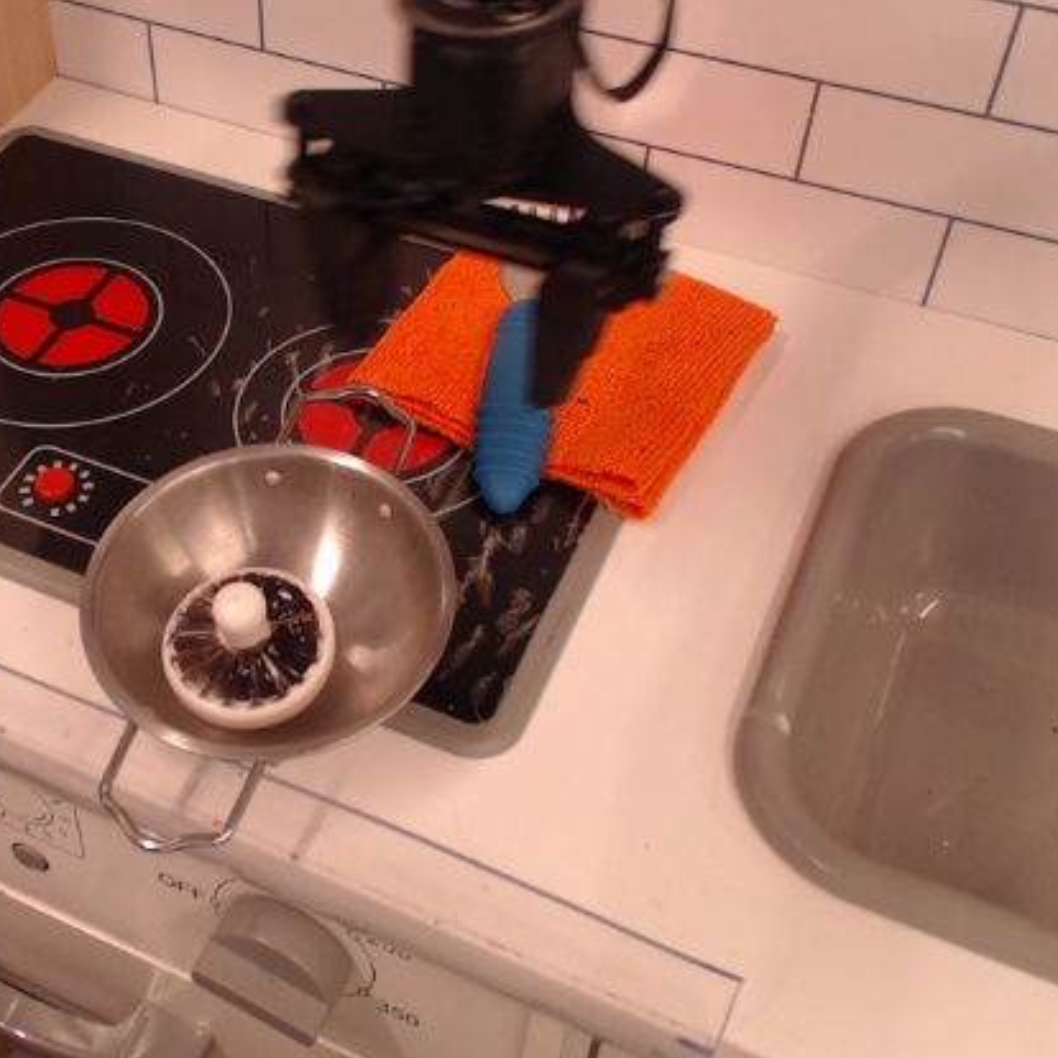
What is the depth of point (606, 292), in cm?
37.0
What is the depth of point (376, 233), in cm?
41.2
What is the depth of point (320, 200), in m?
0.387
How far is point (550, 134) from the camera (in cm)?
37.6
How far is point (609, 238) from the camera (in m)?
0.366
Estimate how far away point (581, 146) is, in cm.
37.2
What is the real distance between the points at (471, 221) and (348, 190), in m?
0.032
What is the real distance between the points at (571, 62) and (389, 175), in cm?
5.3
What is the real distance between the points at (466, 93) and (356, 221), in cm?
5.2
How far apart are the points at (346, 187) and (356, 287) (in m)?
0.029
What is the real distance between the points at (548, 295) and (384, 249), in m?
0.059
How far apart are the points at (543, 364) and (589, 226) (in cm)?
4.0
